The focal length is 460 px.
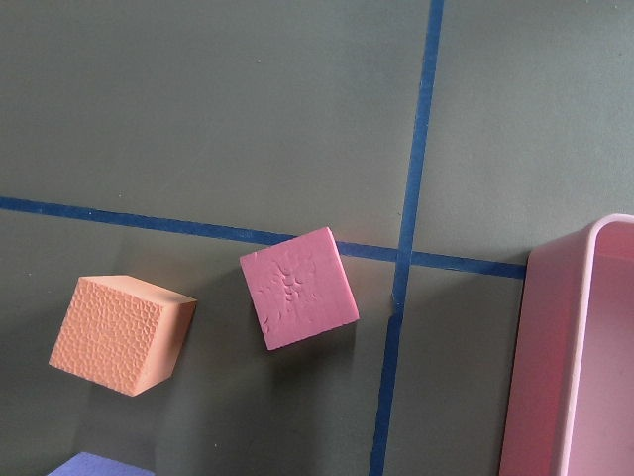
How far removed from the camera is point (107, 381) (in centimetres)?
28.8

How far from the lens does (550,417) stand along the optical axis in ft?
0.814

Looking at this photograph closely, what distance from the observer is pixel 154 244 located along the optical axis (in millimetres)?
355

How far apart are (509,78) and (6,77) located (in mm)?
400

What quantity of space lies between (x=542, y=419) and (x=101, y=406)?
30.7 cm

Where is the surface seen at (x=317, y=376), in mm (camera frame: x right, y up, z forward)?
(-1, -103, 339)

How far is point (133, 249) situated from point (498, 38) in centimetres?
32.2

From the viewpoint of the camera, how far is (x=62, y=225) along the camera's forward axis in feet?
1.185

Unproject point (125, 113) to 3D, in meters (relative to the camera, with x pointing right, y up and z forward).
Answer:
(-0.153, 0.098, 0.364)

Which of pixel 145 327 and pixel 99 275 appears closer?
pixel 145 327

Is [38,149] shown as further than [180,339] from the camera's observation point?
Yes

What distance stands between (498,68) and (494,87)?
0.049 feet

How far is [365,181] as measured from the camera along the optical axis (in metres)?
0.346

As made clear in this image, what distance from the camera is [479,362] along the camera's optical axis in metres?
0.331

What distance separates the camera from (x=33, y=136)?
0.368 meters

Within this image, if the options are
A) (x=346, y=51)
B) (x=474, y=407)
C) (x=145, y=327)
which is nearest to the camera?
(x=145, y=327)

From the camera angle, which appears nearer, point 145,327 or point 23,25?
point 145,327

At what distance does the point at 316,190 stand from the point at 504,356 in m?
0.183

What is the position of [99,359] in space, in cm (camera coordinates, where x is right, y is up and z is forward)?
(-13.8, -7.8, 29.0)

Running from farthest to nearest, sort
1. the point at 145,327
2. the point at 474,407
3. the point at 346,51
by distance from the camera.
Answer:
the point at 346,51
the point at 474,407
the point at 145,327

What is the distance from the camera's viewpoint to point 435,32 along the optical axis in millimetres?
349

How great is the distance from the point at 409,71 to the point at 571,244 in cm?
17.5

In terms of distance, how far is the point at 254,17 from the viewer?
0.361 metres
